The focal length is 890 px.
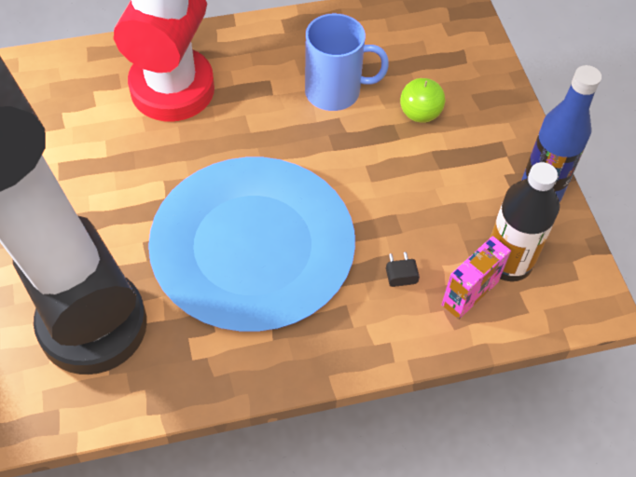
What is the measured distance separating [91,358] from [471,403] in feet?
2.948

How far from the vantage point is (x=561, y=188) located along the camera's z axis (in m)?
1.177

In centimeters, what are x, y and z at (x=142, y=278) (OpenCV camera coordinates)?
(-22.5, 5.1, 113.8)

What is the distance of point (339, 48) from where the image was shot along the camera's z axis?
129.5 centimetres

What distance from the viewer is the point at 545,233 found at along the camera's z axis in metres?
1.061

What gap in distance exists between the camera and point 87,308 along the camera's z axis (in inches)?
37.68

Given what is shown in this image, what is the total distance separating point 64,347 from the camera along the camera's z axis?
104.6cm

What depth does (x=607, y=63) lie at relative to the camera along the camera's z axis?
220.4cm

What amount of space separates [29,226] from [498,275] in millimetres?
577

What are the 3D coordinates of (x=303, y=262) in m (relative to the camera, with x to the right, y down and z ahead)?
(-0.019, 0.031, 1.152)

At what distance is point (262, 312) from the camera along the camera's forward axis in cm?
110.3

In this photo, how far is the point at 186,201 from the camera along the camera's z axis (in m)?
1.189

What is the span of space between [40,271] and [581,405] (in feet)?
3.861

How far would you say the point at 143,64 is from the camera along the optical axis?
1.195 meters

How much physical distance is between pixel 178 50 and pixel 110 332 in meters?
0.378

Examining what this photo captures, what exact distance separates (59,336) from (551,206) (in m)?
0.573

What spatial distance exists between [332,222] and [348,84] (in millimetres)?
211

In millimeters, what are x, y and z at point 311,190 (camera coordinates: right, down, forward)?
(-9, -65, 1203)
